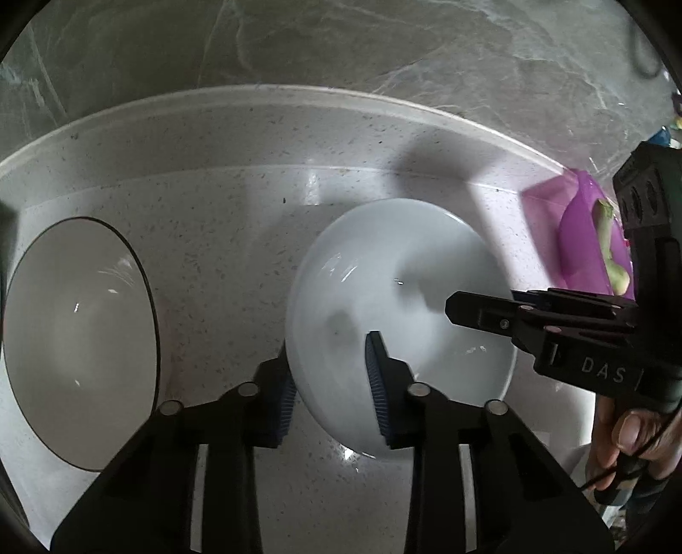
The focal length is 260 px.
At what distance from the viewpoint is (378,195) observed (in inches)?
8.54

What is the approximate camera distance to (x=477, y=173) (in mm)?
245

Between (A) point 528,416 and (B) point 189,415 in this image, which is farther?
(A) point 528,416

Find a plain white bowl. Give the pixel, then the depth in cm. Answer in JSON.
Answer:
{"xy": [397, 298], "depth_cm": 17.0}

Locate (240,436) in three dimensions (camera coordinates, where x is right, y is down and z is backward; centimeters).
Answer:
(-2.6, 4.4, -6.0)

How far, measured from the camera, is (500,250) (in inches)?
9.90

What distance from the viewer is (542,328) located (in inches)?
3.81

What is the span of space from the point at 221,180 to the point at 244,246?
0.059m

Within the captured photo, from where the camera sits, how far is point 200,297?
15.6 centimetres

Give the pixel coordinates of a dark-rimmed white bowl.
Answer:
(77,341)

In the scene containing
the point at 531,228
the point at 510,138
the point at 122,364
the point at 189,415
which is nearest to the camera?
the point at 189,415

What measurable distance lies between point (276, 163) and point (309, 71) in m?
0.082

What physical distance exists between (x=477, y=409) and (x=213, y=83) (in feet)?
0.705

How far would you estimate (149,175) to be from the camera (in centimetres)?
16.7

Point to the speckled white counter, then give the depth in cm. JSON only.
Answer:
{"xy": [222, 239], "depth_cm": 17.1}

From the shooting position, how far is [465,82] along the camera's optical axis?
0.145 meters

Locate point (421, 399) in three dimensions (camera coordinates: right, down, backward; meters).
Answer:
(0.028, 0.039, -0.075)

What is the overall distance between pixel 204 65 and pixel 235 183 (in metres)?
0.096

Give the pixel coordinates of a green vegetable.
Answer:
(617,277)

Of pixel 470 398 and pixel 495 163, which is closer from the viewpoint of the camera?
pixel 470 398

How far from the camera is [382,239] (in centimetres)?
14.9
